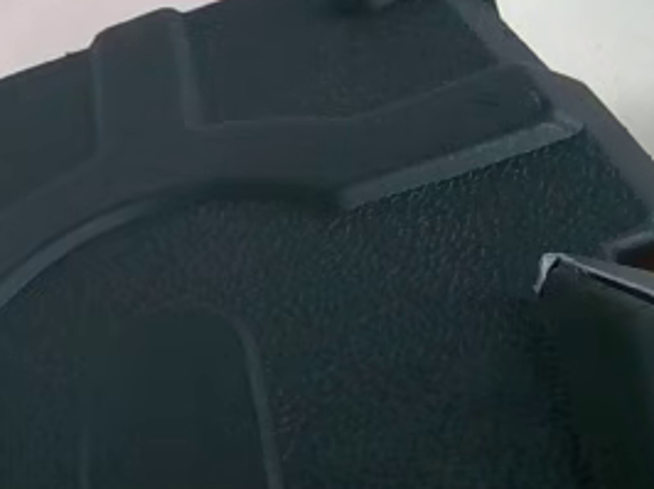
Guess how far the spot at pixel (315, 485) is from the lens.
95 millimetres
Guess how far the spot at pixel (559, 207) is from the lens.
118 millimetres
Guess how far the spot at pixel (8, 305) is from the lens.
128 millimetres
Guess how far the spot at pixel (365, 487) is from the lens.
95 millimetres
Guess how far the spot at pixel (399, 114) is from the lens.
140 millimetres
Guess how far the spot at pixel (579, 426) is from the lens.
96 millimetres
